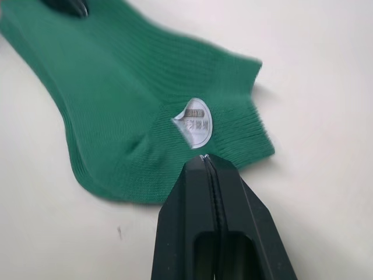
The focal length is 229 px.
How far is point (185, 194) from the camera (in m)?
0.066
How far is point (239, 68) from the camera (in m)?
0.121
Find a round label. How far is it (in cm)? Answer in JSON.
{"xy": [195, 122], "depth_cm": 11.5}
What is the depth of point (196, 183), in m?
0.069
